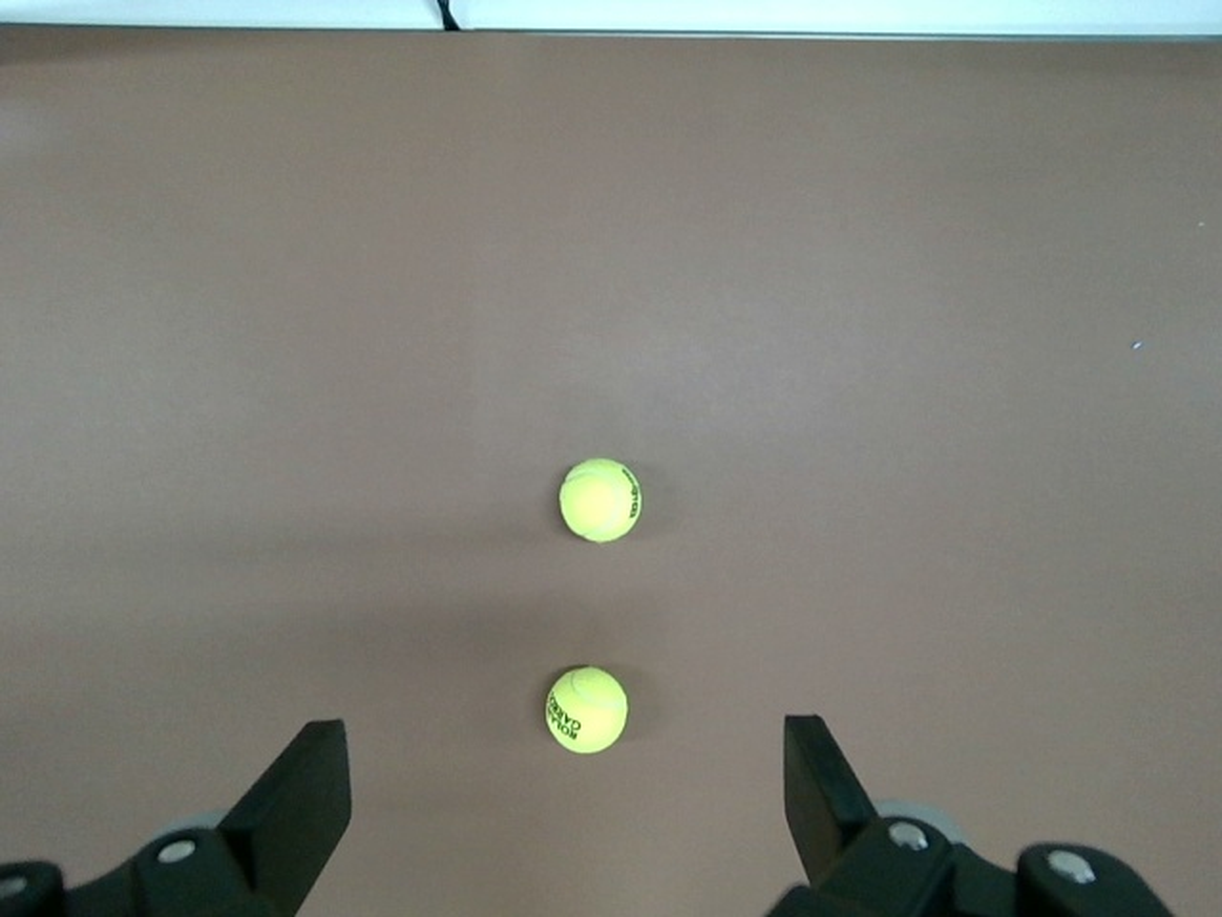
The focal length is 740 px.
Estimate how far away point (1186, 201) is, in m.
0.64
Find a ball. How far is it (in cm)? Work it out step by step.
Position in the image: (587, 702)
Edges: (558, 681), (616, 739)
Size in pixels = √((616 - 558)² + (739 - 681)²) = 82 px
Physical size ≈ 6.6 cm
Distance = focal length · physical size / size in pixels = 740 · 6.6 / 82 = 59.6 cm
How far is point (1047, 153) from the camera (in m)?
0.64
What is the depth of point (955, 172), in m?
0.64
